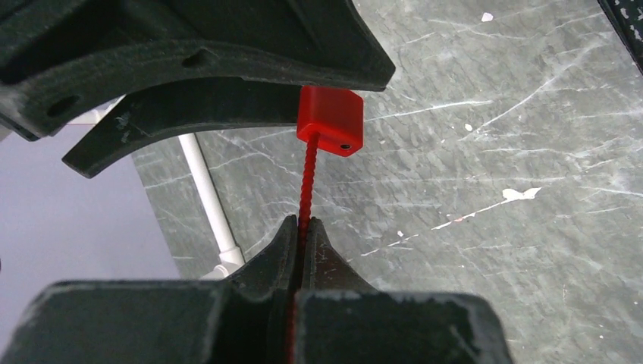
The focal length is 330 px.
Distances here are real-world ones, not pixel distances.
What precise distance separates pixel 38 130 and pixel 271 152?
40.5 centimetres

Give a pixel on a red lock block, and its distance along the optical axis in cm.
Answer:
(331, 120), 15.9 cm

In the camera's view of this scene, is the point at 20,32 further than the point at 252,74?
No

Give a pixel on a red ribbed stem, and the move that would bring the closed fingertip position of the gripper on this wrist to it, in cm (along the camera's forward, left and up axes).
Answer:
(308,182), offset (0.0, 0.0, 1.8)

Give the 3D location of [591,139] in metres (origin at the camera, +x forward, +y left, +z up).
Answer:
(0.290, -0.243, 0.040)

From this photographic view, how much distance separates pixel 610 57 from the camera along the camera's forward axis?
0.28m

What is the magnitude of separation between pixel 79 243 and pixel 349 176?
0.46 metres

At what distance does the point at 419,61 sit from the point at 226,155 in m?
0.32

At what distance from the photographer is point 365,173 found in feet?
1.33

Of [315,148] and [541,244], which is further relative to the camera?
[541,244]

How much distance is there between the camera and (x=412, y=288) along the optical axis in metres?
0.40

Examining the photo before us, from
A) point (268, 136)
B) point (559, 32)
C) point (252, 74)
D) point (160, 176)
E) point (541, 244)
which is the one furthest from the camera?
point (160, 176)

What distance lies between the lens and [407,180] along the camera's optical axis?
0.38 m

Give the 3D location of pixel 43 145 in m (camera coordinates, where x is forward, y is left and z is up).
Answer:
(0.551, 0.472, 0.066)

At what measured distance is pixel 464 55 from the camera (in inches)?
13.06

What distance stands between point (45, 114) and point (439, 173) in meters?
0.35

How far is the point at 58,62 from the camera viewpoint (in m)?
0.07

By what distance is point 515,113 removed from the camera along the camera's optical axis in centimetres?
31.6

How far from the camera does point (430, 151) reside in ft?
1.19
